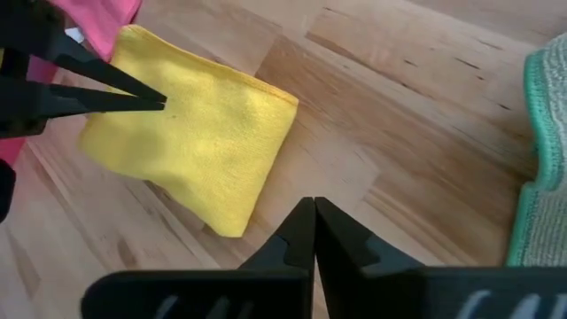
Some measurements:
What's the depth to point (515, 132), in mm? Roughly 147 millimeters.
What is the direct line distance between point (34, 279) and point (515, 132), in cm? Roughly 47.3 centimeters.
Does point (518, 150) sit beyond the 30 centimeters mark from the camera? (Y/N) N.
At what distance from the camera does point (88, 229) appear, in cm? Roughly 29.4 centimeters.
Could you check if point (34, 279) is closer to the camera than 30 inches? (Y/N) Y.
